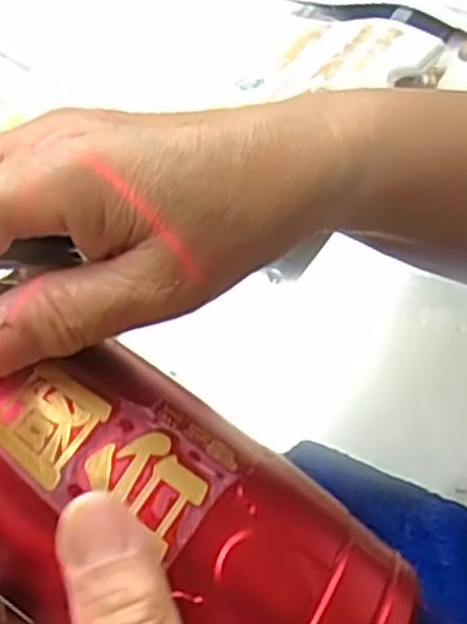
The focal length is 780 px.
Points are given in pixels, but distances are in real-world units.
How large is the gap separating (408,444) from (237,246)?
0.406 metres

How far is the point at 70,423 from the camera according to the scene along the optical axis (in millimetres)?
217

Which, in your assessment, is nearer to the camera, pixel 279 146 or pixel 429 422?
pixel 279 146

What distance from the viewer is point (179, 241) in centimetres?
20.1

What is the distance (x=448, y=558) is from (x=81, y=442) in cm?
14.0

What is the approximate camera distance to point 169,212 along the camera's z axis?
0.199 meters

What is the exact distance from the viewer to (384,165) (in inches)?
9.00

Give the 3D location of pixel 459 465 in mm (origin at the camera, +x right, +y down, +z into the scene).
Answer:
(151, 103, 575)

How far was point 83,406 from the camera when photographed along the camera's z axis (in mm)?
221

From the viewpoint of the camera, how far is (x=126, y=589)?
0.180 m

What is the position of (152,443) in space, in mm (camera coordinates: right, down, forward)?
(-23, 37, 221)

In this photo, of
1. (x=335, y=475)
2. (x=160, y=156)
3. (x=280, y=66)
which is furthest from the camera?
(x=280, y=66)

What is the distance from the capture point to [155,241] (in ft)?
0.662

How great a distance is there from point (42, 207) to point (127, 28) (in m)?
0.389

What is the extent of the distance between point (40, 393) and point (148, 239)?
5.6 centimetres

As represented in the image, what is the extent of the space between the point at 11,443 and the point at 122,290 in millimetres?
52

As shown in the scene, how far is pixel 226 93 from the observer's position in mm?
513

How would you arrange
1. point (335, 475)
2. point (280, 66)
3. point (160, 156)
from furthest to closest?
1. point (280, 66)
2. point (335, 475)
3. point (160, 156)

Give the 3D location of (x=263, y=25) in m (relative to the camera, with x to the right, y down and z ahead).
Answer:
(0.022, -0.216, 0.577)

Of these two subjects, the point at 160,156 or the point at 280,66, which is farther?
the point at 280,66

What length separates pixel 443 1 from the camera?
553 millimetres

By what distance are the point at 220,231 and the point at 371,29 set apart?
36.8 cm
